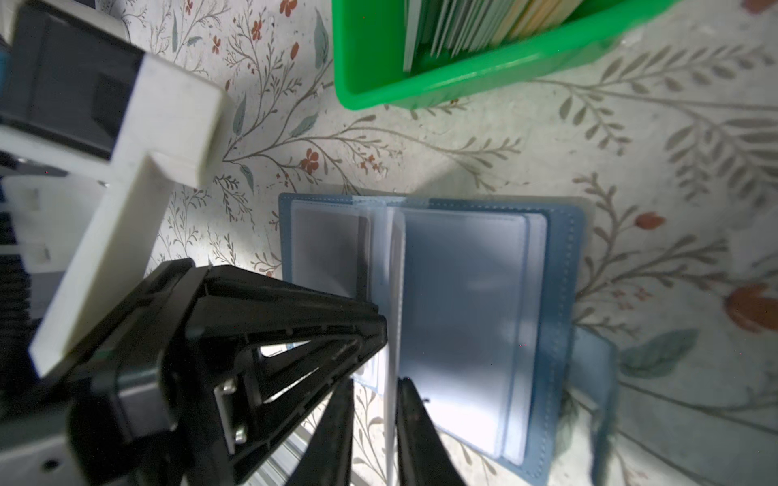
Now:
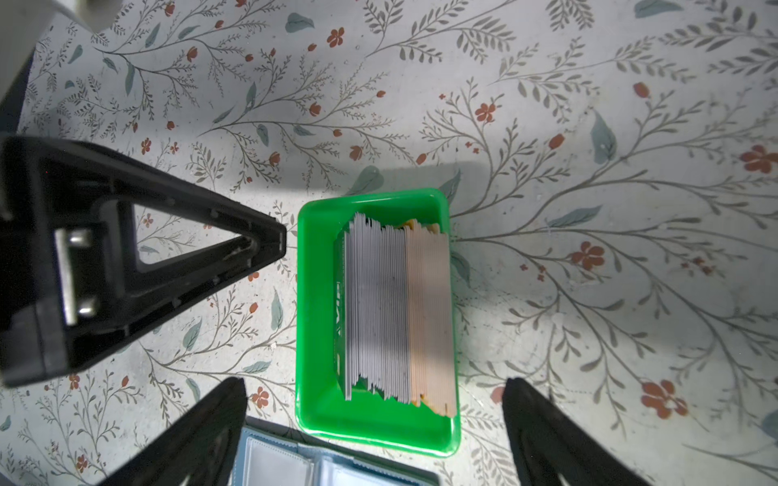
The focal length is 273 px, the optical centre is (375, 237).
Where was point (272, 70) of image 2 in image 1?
out of view
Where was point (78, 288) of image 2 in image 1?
moved
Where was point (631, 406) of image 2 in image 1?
out of view
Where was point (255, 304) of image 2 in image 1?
[297, 45]
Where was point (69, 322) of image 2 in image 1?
moved
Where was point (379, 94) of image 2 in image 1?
out of view
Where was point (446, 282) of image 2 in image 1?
out of view
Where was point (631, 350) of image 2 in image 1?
out of view
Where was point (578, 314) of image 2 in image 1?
out of view
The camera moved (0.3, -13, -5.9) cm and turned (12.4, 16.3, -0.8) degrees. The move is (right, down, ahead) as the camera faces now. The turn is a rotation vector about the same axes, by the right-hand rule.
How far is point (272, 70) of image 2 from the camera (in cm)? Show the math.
Match in image 1: out of view, so can't triangulate
Depth ≈ 25.2 cm
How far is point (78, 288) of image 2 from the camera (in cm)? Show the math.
Match in image 1: it moved, so can't triangulate
Depth ≈ 8.6 cm
